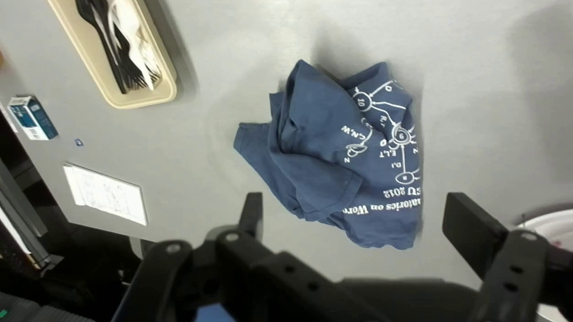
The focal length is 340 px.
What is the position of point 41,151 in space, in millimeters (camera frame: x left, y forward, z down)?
(581, 799, -23)

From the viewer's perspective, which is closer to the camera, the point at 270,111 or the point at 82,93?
the point at 270,111

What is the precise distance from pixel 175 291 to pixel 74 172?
0.844 metres

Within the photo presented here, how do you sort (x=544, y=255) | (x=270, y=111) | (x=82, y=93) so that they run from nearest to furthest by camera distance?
(x=544, y=255) < (x=270, y=111) < (x=82, y=93)

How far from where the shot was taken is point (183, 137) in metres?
0.633

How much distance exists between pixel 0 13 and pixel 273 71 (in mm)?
515

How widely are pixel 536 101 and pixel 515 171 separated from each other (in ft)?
0.354

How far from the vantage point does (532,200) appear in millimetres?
492

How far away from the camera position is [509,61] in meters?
0.397

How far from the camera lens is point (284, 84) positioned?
50.5 centimetres

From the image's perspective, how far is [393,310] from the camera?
0.085 metres

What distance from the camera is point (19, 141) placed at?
0.885m

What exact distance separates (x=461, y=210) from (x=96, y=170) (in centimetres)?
81.3

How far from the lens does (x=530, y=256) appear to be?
0.101 metres

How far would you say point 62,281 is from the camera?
1.812 metres

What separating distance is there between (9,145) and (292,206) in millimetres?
807

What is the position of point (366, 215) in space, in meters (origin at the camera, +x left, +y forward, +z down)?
(-0.123, 0.513, 0.083)

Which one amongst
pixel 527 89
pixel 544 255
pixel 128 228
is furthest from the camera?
pixel 128 228

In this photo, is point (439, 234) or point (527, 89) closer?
point (527, 89)

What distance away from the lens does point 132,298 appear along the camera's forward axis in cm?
8.8

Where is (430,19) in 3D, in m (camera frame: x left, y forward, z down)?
(-0.170, 0.397, -0.167)

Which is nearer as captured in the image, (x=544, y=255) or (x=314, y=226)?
(x=544, y=255)

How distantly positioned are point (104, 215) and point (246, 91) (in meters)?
0.591
